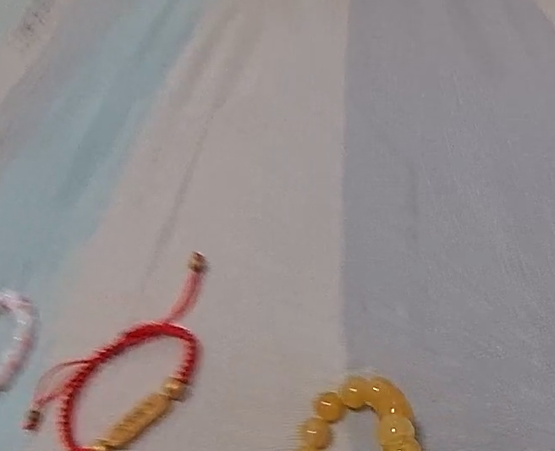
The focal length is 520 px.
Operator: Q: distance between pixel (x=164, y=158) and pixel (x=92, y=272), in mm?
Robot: Approx. 87 mm
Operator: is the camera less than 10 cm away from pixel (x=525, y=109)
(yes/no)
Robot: No
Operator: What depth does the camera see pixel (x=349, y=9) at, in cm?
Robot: Approx. 40.4 cm
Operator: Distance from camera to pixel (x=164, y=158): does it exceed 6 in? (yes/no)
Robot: Yes
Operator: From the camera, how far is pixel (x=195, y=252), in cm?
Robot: Approx. 24.2 cm
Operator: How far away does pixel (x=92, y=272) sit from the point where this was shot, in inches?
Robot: Approx. 10.6 in
